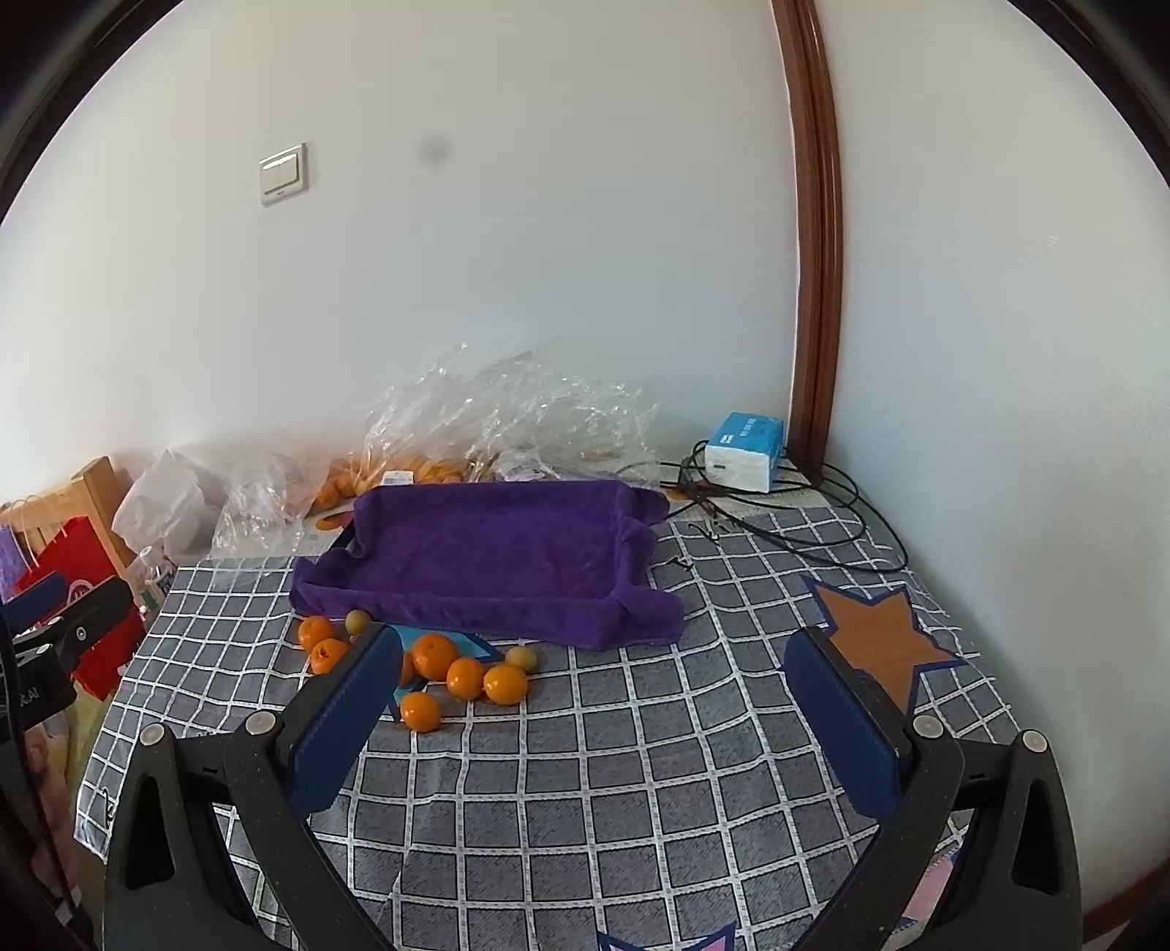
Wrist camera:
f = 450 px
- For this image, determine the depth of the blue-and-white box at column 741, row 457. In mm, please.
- Around 553 mm.
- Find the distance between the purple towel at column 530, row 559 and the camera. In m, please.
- Around 0.467 m.
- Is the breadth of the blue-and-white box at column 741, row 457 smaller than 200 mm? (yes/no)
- Yes.
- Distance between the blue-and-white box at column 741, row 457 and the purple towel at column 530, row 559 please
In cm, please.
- Around 29.2 cm.
